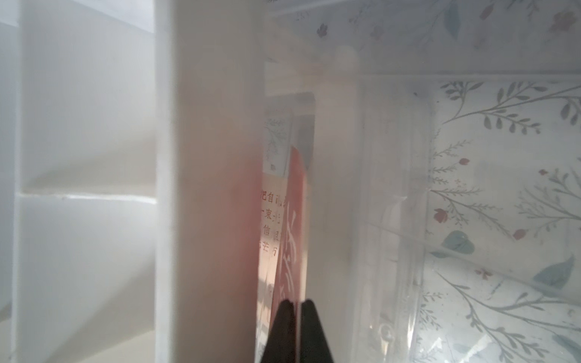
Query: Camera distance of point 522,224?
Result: 181 millimeters
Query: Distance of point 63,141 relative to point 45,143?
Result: 5 millimeters
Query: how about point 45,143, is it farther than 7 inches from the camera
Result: no
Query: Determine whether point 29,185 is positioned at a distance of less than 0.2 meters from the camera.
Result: yes
